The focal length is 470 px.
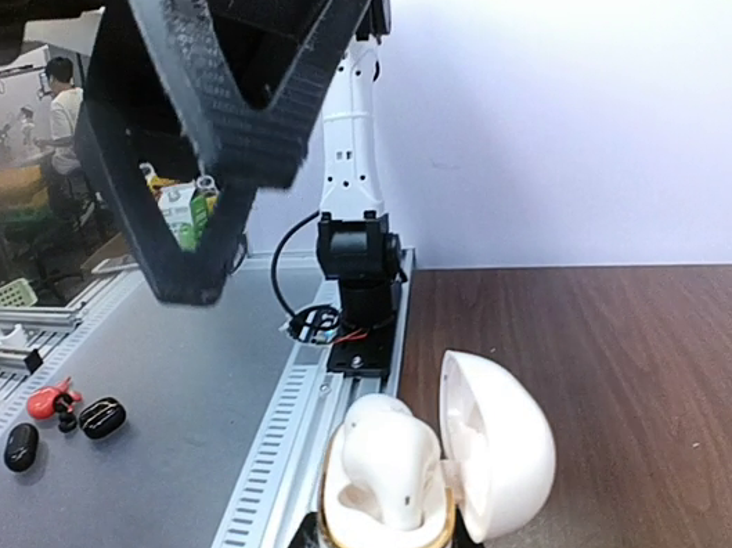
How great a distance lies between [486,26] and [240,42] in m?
0.590

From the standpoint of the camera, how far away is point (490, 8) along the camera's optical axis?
56.7 centimetres

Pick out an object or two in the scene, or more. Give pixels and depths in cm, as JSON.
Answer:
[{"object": "brown table", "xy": [645, 356], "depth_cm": 46.2}]

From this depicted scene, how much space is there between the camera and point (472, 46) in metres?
0.595

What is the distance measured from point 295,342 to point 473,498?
500 millimetres

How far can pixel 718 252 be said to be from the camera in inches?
26.39

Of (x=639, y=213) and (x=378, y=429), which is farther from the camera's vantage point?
(x=639, y=213)

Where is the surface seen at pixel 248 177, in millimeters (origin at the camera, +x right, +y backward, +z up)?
(-20, -77, 16)

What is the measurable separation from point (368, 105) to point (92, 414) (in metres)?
0.436

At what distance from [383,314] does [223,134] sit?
1.588ft

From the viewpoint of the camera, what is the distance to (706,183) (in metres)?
0.623

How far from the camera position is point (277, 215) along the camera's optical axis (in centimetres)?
75.4

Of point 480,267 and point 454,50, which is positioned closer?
point 454,50

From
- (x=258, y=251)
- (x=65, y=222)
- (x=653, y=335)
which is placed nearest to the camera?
(x=653, y=335)

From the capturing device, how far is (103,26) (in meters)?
0.098

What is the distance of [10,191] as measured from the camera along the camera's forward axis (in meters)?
2.447

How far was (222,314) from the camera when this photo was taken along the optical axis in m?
0.634

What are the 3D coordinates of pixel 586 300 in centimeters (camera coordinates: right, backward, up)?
(29.2, -57.7, -3.5)
